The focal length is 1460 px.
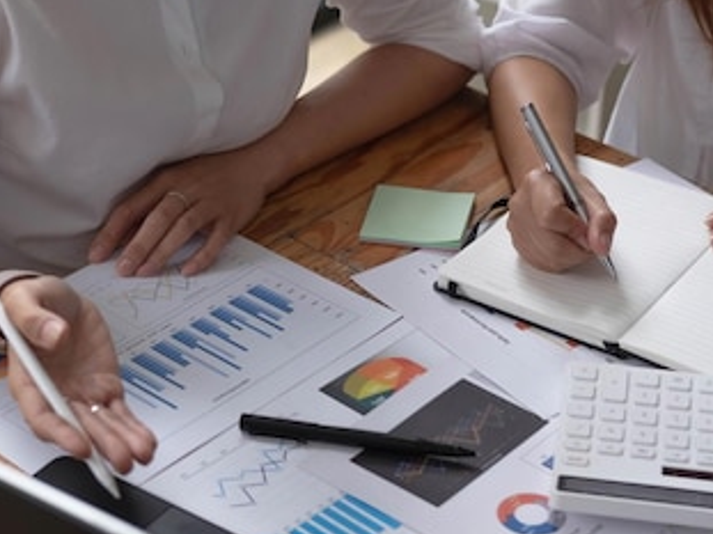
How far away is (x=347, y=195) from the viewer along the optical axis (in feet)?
4.31

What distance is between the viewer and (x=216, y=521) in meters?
0.93

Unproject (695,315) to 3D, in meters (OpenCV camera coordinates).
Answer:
(0.25, 0.04, 1.12)

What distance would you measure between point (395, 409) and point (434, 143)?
0.43 m

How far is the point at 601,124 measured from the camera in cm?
244

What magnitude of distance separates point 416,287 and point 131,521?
1.12ft

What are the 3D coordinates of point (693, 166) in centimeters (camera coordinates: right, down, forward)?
(36, -11, 159)

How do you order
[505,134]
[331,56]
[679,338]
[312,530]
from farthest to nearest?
[331,56], [505,134], [679,338], [312,530]

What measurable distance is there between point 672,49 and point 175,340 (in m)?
0.70

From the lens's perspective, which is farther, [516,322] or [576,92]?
[576,92]

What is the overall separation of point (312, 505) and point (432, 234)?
0.35 m

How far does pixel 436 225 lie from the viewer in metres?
1.25

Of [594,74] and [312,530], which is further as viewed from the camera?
[594,74]

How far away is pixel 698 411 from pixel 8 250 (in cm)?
62

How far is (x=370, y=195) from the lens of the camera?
1313mm

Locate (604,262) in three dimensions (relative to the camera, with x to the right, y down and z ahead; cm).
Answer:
(20, 0, 118)

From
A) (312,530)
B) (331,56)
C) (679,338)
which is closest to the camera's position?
(312,530)

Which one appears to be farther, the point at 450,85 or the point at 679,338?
the point at 450,85

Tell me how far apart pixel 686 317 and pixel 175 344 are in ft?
1.26

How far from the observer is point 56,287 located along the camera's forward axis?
3.43 ft

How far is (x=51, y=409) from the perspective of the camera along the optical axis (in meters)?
0.97

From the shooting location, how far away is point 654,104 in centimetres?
160

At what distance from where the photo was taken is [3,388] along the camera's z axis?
104 cm
